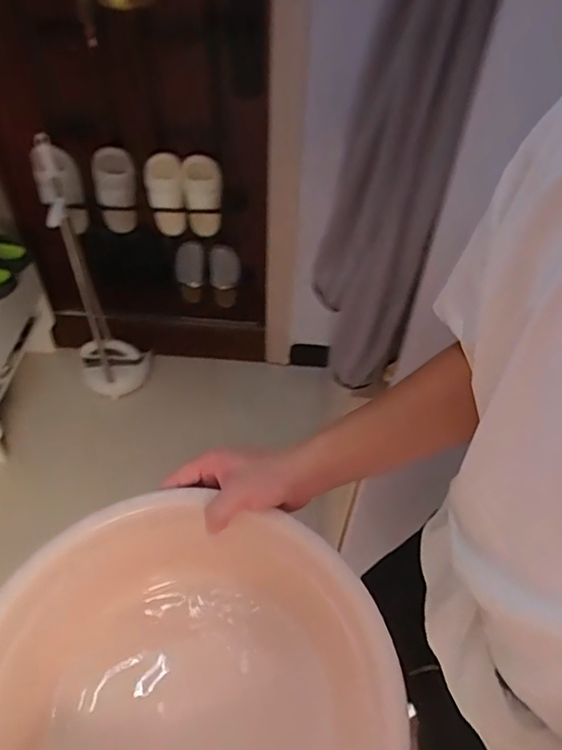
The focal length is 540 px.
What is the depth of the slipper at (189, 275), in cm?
191.6
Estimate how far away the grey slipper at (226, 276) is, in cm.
194.6
